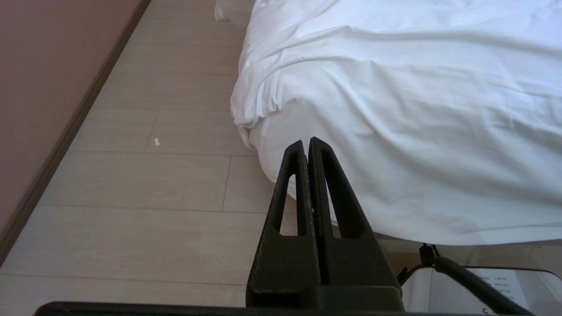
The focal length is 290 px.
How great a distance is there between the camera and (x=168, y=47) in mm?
1245

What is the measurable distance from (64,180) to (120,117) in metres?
0.28

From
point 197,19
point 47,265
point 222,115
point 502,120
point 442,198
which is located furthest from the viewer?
point 197,19

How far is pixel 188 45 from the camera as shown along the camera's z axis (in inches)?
49.31

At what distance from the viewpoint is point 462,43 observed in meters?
0.33

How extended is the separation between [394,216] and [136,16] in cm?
143.7

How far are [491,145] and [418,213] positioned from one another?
15.7 cm

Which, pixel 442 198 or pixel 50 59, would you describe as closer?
pixel 442 198

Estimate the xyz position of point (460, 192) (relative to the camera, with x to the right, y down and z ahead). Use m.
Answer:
(0.263, 0.046, 0.423)

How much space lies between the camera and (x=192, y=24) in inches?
52.84

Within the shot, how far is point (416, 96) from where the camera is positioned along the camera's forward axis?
1.076 feet

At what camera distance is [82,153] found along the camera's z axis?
940 millimetres

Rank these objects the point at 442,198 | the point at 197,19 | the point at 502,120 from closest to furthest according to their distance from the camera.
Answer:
1. the point at 502,120
2. the point at 442,198
3. the point at 197,19

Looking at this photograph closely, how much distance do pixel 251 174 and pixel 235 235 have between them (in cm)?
19.6

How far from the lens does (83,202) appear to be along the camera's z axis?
84.3cm

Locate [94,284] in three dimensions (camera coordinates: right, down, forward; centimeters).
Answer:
(-47.8, 31.1, 72.2)

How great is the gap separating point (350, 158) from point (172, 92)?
91.0cm

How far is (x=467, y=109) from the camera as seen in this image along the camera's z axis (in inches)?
12.72

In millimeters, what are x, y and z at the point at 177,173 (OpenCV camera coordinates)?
(-329, 35, 896)

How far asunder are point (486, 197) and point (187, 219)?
702mm

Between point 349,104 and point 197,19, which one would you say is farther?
point 197,19

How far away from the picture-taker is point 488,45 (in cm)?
32.6

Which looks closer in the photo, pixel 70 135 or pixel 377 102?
pixel 377 102
